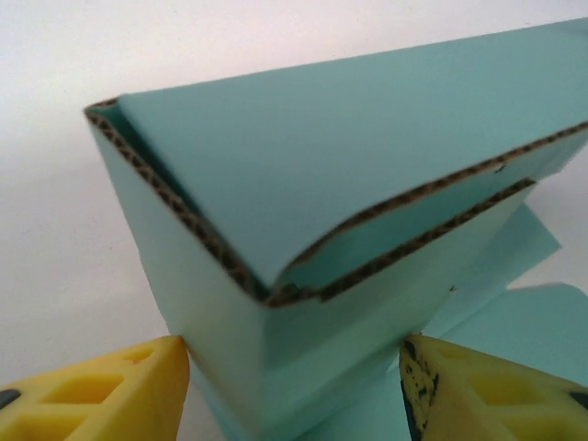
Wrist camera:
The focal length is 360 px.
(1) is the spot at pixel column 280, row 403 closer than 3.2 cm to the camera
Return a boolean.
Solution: false
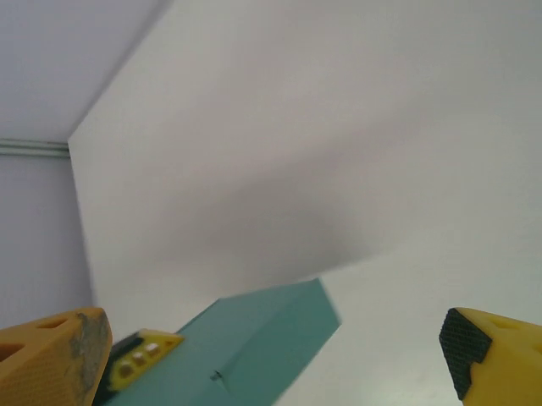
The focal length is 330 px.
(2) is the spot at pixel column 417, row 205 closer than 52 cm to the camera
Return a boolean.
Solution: true
